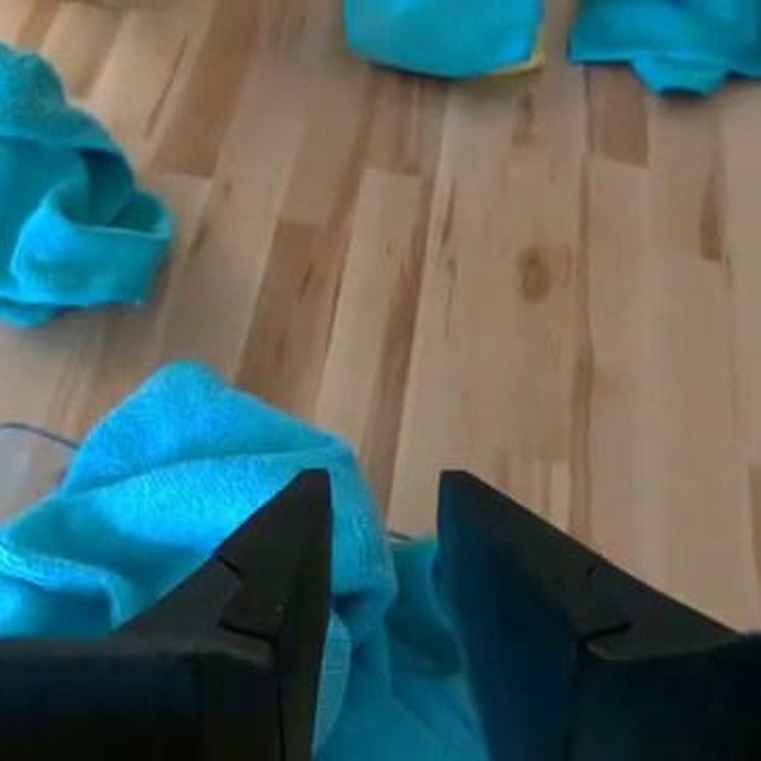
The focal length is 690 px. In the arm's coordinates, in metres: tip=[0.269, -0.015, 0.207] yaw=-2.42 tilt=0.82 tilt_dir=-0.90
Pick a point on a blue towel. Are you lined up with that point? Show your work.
Blue towel: pixel (195, 451)
Spot straight below the gripper: (333, 651)
Offset right in the picture ≈ -0.052 m
Offset up in the picture ≈ 0.053 m
Picture right, in the arm's axes = (cos(yaw), sin(yaw)) = (cos(-2.42), sin(-2.42)) = (-0.751, -0.661)
Picture up, in the arm's axes = (-sin(yaw), cos(yaw)) = (0.661, -0.751)
Move = offset right * picture right + offset up * picture up = -0.052 * (-0.751, -0.661) + 0.053 * (0.661, -0.751) = (0.074, -0.005) m
Goal = tip + move = (0.269, -0.015) + (0.074, -0.005) = (0.343, -0.020) m
Distance to move = sqrt(0.074^2 + (-0.005)^2) = 0.074 m
Lined up (within 0.02 m)? 0.074 >= 0.02, so no
